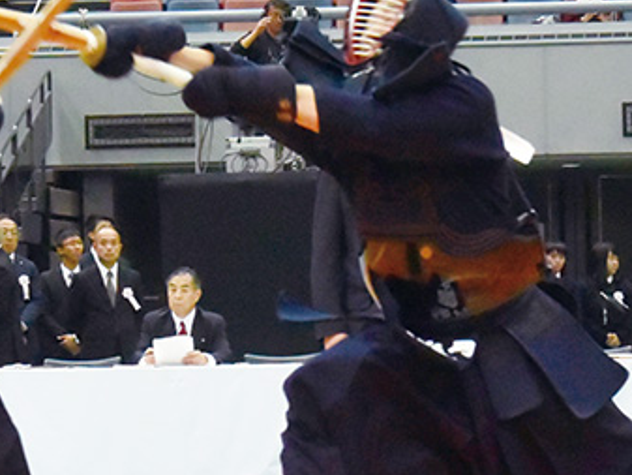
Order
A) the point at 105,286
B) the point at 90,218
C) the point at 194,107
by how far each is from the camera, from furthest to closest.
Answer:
the point at 90,218
the point at 105,286
the point at 194,107

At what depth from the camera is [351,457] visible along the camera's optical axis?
217 inches

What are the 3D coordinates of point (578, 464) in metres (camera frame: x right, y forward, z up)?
(0.71, 5.52, -0.61)

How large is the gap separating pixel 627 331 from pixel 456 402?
37.4 feet

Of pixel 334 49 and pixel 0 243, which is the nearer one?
pixel 334 49

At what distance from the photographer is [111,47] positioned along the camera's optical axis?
18.0 feet

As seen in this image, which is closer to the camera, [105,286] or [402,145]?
[402,145]

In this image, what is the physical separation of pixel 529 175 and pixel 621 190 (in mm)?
1663

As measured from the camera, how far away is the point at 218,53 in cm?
559

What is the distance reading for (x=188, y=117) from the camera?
18758 millimetres

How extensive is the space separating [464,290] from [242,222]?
442 inches

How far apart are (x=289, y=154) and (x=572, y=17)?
3459 mm

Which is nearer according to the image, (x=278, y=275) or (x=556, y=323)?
(x=556, y=323)

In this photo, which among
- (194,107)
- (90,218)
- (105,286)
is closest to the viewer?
(194,107)

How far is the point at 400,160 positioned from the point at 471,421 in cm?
75

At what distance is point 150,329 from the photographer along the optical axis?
1395cm

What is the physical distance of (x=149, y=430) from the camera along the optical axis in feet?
42.4

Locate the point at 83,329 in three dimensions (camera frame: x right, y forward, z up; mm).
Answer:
(-1691, 14633, -669)

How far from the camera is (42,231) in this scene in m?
18.2

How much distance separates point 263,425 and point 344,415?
7308 millimetres

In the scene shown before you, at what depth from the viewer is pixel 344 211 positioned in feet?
24.5

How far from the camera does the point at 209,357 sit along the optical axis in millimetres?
13217

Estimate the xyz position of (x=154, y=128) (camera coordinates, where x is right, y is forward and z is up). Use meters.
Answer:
(-1.50, 18.72, 1.01)
